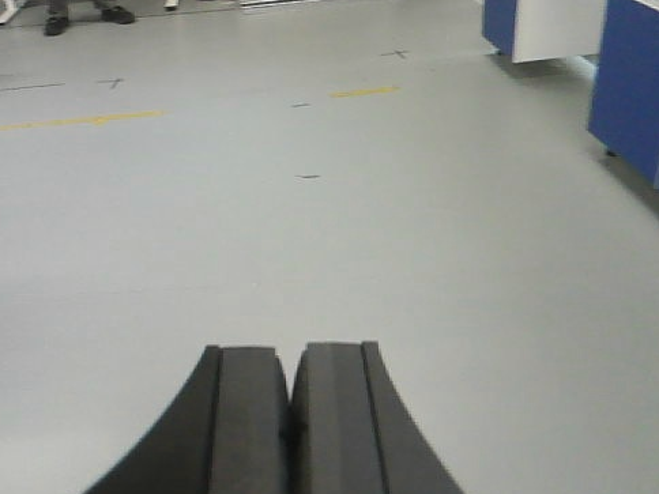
Depth-wise, the spot at pixel column 319, row 281 or the spot at pixel column 396, row 180: which comes first?
=> spot at pixel column 319, row 281
The spot at pixel column 6, row 196: how much farther than the spot at pixel column 415, row 301? [m] Number only.
=> 0.54
How far does the camera sit from the spot at pixel column 443, row 340? [m] Number only.
=> 1.44
Range to the spot at pixel column 132, row 25? [m] Number only.
=> 3.78
At what distance from the camera does the spot at pixel column 417, row 291 appear? [m] Number only.
=> 1.59
